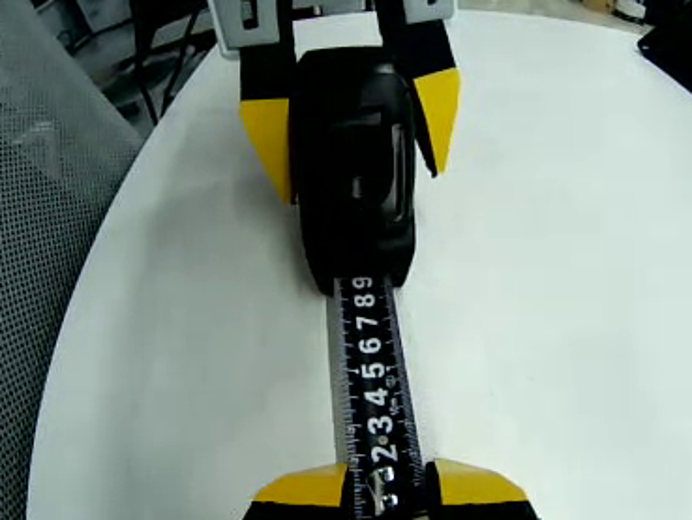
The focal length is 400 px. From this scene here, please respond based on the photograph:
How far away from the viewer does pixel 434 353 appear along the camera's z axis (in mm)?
145

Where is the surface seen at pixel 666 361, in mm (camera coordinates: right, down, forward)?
(136, 42, 126)

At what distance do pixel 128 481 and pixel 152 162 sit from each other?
8.56 inches

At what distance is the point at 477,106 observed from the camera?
0.866ft

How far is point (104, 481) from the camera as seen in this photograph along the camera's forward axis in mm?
121

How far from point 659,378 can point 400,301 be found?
118 mm

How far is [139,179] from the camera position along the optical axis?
0.250 metres

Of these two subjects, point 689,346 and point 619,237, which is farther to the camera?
point 619,237

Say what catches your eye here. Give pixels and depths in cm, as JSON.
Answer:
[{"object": "tape measure", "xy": [353, 166], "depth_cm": 13.5}]

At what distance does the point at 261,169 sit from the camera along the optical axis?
0.234 m

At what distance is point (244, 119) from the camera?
5.88 inches

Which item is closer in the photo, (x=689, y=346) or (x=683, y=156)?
(x=689, y=346)

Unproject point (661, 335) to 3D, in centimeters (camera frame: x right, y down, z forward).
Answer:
(13.9, 3.2, 13.4)

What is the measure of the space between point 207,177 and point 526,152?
19.9 centimetres

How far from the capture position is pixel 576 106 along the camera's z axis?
263mm

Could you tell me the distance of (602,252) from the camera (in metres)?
0.168

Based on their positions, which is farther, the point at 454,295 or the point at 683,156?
the point at 683,156

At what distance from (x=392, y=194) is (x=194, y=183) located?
0.150 meters
